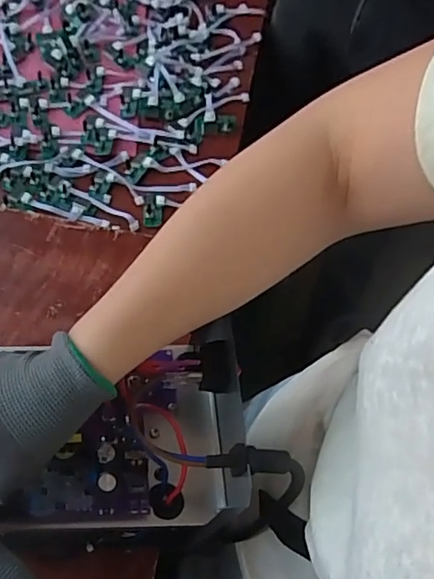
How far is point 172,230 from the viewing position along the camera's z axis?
310mm

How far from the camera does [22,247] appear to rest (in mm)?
598

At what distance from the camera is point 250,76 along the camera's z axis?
98.5cm

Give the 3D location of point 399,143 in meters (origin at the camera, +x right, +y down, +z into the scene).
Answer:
(0.083, -0.061, 0.303)

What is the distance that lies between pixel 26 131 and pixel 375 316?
602mm

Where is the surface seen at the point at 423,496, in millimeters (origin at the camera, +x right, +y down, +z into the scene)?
(85, 89, 216)

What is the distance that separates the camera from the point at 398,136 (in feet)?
0.992

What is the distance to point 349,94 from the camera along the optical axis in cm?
32.6

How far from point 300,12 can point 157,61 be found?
0.763 feet

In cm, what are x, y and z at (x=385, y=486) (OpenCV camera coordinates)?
(7.5, 9.1, 23.0)

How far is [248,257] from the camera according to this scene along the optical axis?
0.317 meters

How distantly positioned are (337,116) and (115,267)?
342 millimetres

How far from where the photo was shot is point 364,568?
0.217 metres

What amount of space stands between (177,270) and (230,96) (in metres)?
0.701

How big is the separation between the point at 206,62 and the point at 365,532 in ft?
2.878

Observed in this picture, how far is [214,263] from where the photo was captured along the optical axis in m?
0.307

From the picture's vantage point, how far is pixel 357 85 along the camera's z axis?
328 millimetres
